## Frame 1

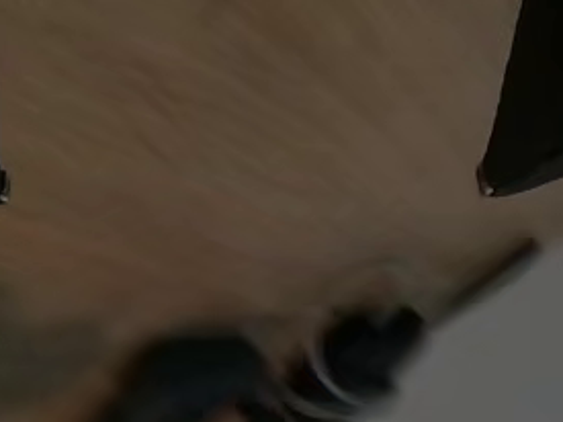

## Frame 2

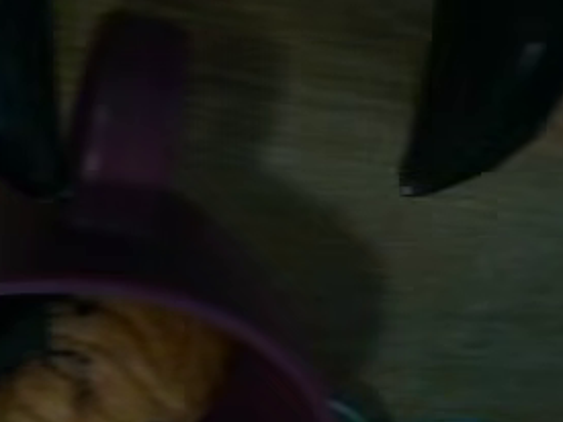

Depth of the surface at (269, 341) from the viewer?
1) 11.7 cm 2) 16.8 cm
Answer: 1)
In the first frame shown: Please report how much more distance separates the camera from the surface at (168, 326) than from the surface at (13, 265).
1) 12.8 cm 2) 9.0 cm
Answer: 1)
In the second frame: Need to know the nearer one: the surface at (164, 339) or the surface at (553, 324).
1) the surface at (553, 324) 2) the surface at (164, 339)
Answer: 2)
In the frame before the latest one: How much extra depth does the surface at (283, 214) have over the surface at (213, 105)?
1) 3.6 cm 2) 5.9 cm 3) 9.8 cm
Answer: 3)
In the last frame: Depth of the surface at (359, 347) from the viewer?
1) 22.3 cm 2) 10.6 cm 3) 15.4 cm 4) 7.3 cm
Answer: 1)
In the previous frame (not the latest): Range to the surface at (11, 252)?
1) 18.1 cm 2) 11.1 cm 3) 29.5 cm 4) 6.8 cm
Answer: 3)
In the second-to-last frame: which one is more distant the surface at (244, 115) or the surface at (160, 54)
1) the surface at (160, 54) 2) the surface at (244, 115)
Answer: 2)
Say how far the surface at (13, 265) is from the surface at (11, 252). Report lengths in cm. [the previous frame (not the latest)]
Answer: 1.0 cm
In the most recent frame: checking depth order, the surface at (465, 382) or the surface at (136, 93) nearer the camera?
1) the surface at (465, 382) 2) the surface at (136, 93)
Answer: 2)
